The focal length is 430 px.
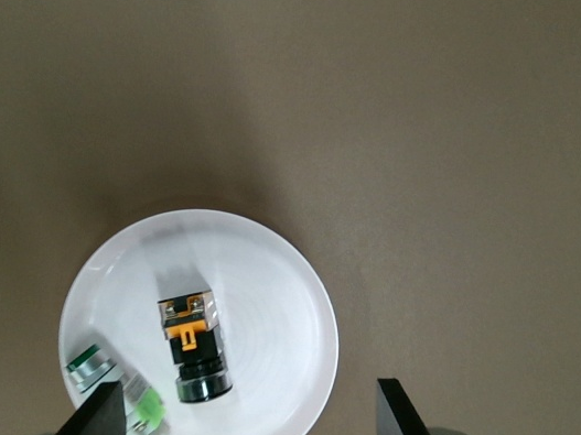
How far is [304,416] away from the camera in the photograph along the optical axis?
0.285m

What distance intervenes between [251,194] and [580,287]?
0.780 ft

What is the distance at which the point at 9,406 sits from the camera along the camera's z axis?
0.948ft

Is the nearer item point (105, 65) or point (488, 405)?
point (105, 65)

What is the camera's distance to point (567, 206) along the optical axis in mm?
297

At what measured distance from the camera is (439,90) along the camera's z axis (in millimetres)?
290

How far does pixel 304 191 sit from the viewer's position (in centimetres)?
29.0

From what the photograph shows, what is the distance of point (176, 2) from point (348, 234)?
0.626 feet

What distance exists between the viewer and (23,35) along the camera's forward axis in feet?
0.911

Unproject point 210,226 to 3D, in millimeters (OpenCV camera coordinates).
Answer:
(-53, 6, 277)

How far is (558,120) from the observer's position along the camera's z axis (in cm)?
29.3

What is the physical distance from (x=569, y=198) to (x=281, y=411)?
0.807 feet

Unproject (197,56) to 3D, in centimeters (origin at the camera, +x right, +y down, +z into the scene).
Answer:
(-6.1, -10.6, 28.3)

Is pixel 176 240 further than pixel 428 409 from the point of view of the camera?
No

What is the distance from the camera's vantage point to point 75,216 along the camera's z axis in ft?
0.933

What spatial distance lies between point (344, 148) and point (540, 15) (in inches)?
6.15
